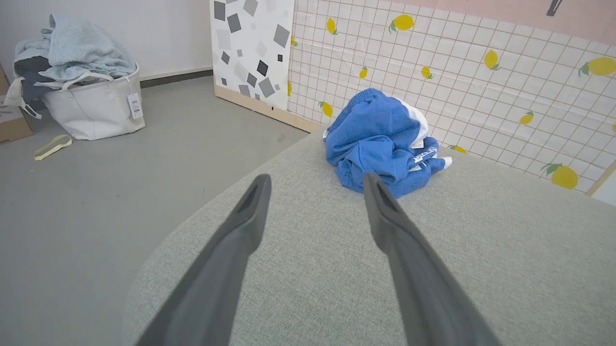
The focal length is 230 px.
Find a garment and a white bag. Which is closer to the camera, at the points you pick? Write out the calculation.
Garment: at (382, 141), depth ~ 31.3 cm
White bag: at (92, 103), depth ~ 93.6 cm
Depths: 31.3 < 93.6
Closer: garment
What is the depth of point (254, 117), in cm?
135.8
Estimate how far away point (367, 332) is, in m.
0.182
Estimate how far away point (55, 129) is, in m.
1.075
